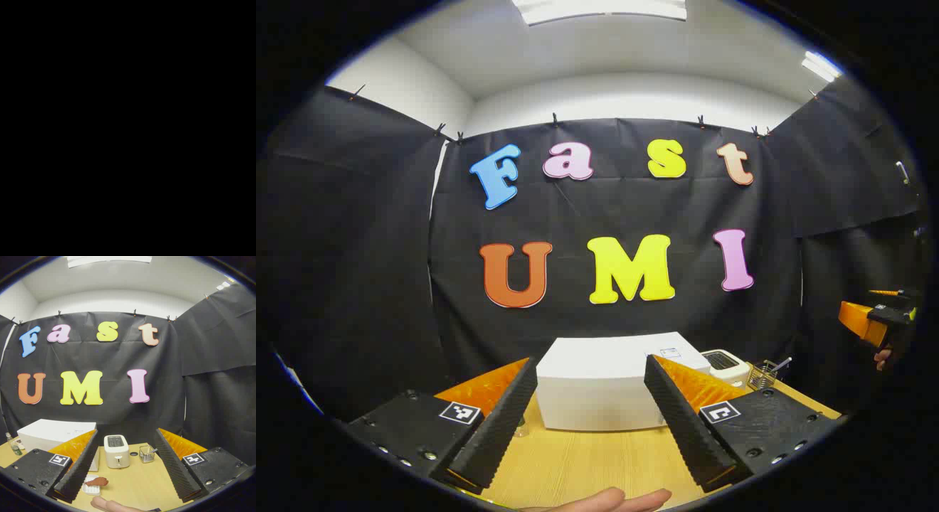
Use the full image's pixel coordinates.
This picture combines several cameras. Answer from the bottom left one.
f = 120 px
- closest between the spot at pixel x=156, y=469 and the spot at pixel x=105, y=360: the spot at pixel x=156, y=469
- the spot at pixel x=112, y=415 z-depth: 0.84 m
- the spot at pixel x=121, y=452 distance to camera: 0.45 m
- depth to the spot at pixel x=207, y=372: 0.69 m
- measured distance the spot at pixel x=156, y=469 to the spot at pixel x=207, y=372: 0.79 m
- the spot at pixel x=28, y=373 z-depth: 0.73 m
